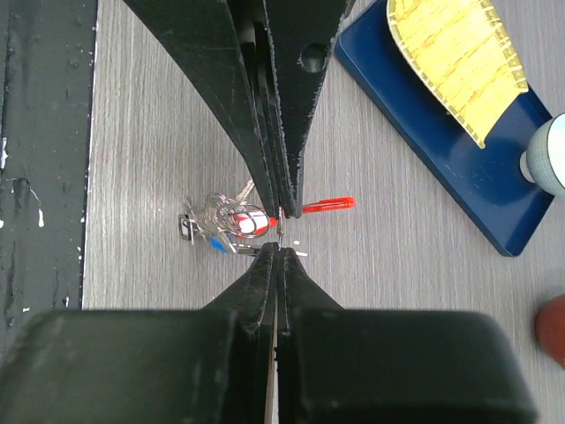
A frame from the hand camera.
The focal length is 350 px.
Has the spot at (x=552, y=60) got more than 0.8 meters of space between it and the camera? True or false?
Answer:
False
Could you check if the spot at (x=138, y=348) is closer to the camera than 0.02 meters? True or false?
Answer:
False
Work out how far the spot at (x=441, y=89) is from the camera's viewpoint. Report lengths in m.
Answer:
0.407
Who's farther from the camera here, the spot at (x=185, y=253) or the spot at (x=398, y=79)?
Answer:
spot at (x=398, y=79)
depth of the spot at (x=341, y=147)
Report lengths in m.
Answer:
0.374
